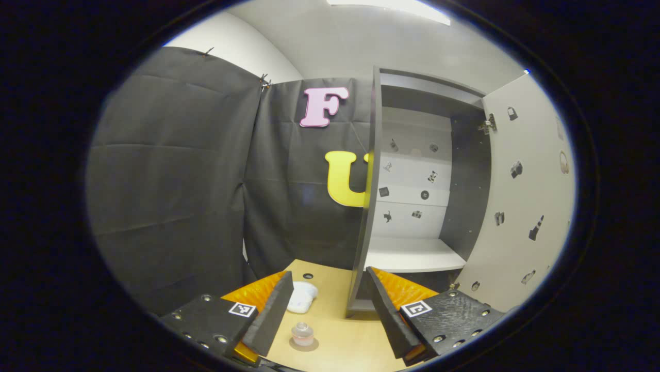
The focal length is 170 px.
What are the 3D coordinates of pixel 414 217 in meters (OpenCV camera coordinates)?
(0.363, 0.134, 0.626)

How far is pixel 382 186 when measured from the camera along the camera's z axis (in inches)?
25.44

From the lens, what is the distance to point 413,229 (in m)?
0.630

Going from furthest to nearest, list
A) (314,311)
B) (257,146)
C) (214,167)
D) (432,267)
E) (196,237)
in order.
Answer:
(257,146)
(214,167)
(196,237)
(314,311)
(432,267)

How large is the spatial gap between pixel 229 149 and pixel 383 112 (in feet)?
2.876

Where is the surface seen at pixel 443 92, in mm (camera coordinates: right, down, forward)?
(342, -331, 320)

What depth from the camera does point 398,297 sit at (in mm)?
85

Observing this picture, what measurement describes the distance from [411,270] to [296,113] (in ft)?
3.516

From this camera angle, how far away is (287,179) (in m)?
0.922

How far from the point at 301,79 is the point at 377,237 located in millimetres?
1237

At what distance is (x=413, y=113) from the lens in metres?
0.589

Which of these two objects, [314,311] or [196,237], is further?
[196,237]

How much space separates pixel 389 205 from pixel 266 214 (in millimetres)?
705

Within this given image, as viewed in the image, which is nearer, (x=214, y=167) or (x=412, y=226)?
(x=412, y=226)

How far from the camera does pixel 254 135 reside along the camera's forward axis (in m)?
0.961

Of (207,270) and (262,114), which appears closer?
(207,270)

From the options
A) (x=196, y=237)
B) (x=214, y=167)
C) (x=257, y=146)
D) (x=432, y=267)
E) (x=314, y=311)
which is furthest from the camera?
(x=257, y=146)

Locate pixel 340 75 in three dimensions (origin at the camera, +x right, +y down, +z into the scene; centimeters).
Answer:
(16.7, -202.4, 199.1)

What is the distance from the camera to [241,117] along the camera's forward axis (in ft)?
2.875

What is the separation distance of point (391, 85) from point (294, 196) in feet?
2.540

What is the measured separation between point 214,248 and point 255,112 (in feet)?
3.446

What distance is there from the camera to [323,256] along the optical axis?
914 mm

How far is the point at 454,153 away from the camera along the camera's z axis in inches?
21.39
